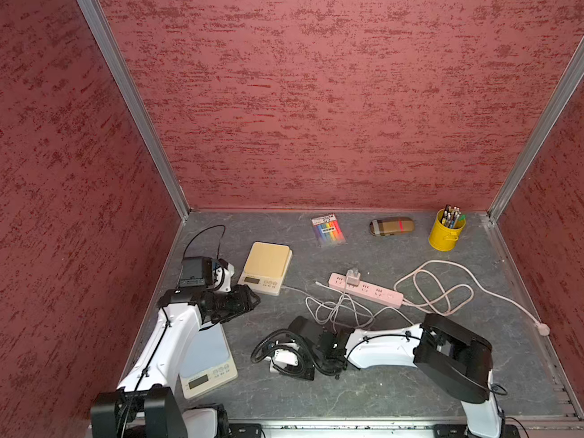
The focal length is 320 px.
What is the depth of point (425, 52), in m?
0.823
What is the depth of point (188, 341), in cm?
55.0
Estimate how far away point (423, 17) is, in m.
0.766
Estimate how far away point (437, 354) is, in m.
0.495
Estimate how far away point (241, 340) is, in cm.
91.4
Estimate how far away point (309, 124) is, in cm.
97.9
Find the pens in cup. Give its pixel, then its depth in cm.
(451, 216), 99.2 cm
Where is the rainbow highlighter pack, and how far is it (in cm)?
(328, 230), 115.1 cm
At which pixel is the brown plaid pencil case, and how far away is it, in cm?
(393, 224), 117.7 cm
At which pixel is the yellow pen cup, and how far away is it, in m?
(442, 238), 1.071 m
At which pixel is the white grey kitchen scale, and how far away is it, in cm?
(217, 367), 84.6 cm
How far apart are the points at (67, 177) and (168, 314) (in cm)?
41.8
